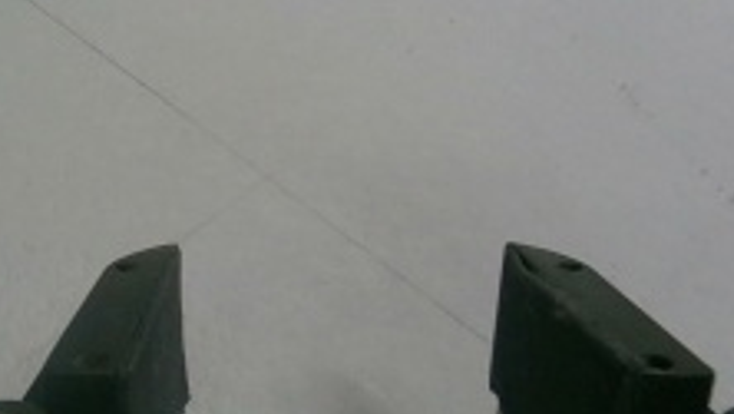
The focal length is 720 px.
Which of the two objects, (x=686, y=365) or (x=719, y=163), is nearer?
(x=686, y=365)

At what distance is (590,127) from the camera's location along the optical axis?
192 mm

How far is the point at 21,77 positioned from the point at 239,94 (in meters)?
0.060

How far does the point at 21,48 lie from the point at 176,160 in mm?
65

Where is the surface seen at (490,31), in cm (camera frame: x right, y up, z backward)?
(3.4, 4.9, -21.4)

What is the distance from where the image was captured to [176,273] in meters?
0.097

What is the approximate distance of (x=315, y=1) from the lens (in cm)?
21.7

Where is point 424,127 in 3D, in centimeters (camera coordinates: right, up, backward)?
(1.4, 2.0, -18.7)

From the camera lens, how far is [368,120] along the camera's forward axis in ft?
0.614

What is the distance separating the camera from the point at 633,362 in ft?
0.238

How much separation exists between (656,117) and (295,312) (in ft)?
0.360

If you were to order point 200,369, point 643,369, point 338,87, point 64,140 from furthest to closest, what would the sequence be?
point 338,87 → point 64,140 → point 200,369 → point 643,369

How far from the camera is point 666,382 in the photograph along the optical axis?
71 mm

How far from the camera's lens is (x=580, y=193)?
6.98 inches

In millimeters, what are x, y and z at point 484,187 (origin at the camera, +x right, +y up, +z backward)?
(27, 4, -176)

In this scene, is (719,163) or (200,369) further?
(719,163)

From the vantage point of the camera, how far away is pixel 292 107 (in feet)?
0.617

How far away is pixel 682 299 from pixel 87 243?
13.0 cm

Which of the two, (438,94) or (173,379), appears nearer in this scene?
(173,379)

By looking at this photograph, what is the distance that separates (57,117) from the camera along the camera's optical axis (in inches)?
7.04

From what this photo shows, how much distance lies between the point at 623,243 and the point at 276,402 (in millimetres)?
86

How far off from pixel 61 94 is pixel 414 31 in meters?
0.100

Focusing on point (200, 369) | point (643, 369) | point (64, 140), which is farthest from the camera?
point (64, 140)
